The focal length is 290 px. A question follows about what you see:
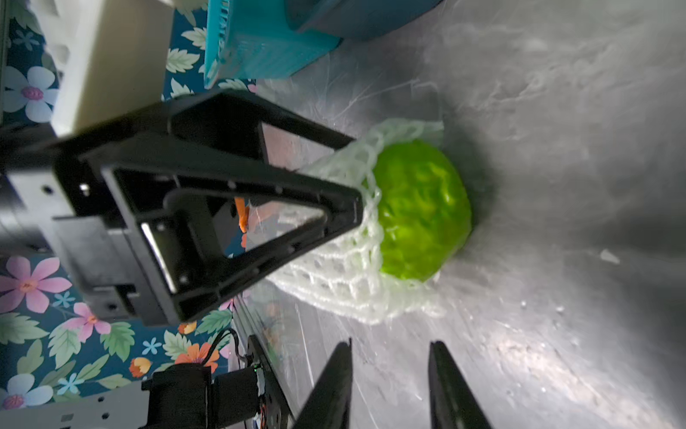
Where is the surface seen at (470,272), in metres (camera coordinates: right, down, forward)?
(0.071, 0.030, 0.153)

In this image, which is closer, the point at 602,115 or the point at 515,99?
the point at 602,115

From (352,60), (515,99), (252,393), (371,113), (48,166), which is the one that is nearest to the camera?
(48,166)

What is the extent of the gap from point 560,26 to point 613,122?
4.7cm

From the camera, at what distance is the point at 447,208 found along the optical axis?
0.427ft

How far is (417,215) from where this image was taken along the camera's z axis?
0.128 metres

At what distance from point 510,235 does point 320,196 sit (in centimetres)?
9.3

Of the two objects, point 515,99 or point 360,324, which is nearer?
point 515,99

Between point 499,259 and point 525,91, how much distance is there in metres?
0.077

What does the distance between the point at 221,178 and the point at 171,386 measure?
1.421ft

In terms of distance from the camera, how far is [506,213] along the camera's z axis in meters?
0.134

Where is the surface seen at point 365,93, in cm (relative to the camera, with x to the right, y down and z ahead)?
(2.1, -10.2, 25.2)

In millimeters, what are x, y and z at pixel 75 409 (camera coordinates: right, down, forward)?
(-293, 200, 384)

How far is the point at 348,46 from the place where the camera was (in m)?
0.280

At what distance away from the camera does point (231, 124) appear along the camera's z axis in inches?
6.61

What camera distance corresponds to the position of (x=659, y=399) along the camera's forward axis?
0.285 ft

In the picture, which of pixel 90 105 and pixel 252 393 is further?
pixel 252 393

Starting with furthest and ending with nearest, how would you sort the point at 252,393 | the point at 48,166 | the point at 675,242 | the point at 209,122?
the point at 252,393 > the point at 209,122 > the point at 48,166 > the point at 675,242

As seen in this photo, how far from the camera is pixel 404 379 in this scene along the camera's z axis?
8.01 inches

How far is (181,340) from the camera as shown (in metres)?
0.760

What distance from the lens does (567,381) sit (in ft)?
0.366

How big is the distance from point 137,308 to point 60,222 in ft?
0.116

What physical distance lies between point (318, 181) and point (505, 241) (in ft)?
0.312
